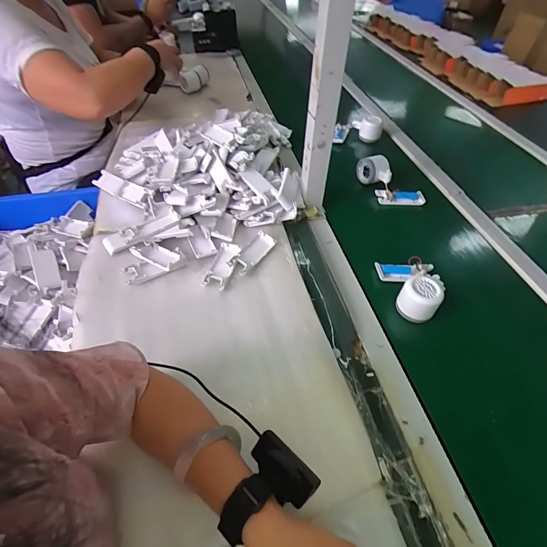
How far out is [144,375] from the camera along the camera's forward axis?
362 millimetres

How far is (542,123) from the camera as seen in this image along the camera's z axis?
132.3 cm

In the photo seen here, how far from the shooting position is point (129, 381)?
34.6cm

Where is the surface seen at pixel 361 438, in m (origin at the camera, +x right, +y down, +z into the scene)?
(0.106, 0.200, 0.406)

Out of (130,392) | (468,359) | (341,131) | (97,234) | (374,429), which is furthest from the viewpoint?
(341,131)

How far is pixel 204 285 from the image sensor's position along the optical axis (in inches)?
21.49

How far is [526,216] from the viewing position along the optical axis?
2.412 ft

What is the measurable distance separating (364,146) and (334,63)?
470 millimetres

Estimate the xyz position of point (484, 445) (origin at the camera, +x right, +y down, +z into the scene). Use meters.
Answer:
(0.439, 0.360, 0.699)

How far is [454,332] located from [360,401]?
0.471 m

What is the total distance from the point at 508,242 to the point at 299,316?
51.3 cm

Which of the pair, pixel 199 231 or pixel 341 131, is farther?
pixel 341 131

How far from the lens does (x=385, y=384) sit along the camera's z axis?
1.496ft

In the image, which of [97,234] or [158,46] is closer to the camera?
[97,234]

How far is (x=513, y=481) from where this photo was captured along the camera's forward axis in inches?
25.14

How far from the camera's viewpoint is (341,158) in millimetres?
941

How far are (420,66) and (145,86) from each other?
1.219m

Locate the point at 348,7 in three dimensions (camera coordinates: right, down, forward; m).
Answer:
(0.103, -0.368, 0.463)

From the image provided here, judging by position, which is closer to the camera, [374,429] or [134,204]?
[374,429]

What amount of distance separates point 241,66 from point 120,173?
35.22 inches

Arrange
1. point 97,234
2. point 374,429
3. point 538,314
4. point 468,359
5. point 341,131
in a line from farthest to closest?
point 341,131, point 468,359, point 538,314, point 97,234, point 374,429

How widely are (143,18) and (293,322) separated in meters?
1.217

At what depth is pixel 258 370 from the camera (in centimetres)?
46.1
